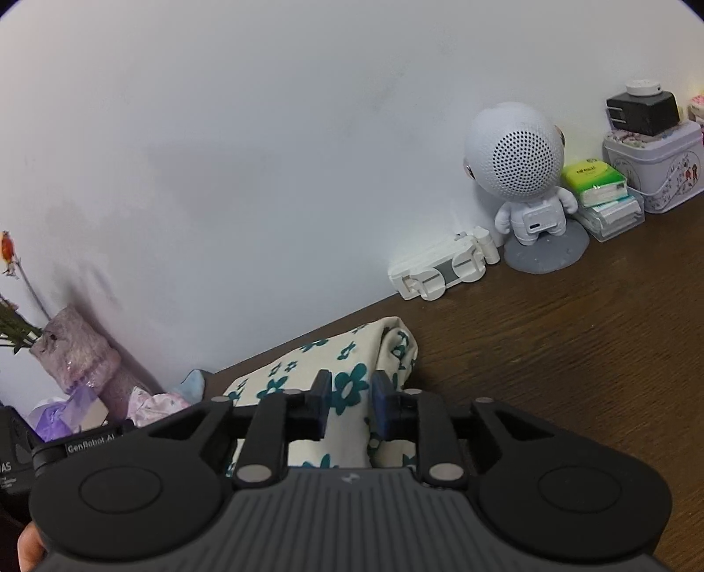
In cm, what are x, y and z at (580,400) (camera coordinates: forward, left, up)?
(14.5, -12.7, -5.7)

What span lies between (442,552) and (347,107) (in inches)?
12.05

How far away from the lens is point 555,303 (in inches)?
8.23

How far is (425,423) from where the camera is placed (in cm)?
7.8

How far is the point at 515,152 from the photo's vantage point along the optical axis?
0.647 ft

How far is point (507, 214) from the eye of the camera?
0.843 ft

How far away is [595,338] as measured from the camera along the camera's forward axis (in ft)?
0.55

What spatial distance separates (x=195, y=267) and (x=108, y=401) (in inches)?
12.16

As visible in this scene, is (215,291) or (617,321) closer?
(617,321)

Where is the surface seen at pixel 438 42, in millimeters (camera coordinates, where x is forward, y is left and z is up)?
(215, -75, 222)

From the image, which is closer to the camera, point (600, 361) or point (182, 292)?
point (600, 361)

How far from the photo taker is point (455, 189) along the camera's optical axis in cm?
29.0

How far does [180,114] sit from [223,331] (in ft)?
0.94

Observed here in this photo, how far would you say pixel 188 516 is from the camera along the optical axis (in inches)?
1.60

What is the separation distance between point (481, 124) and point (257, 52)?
21.1 centimetres

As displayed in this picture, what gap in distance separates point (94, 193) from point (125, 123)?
0.12 meters

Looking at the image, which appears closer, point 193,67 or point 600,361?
point 600,361

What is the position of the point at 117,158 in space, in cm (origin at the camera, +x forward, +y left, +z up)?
(30.0, 28.6, 17.1)

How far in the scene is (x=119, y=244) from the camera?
371 mm

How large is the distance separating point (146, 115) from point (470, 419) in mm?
399

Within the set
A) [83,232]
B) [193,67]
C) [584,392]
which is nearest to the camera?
[584,392]

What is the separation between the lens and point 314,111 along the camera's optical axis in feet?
0.87

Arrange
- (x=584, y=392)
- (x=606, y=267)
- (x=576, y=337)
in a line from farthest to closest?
(x=606, y=267), (x=576, y=337), (x=584, y=392)
